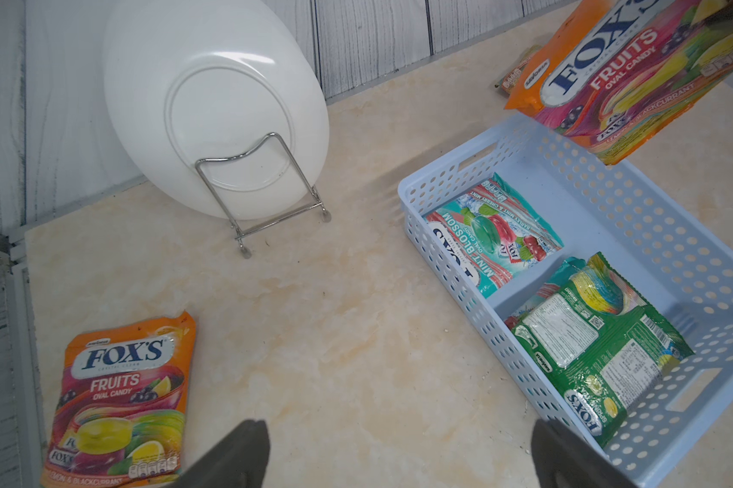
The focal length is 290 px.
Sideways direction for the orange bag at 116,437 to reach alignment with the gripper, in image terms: right.
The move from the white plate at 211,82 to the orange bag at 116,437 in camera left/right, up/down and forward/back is 10.4 centimeters left, 30.9 centimeters down and 2.0 centimeters forward.
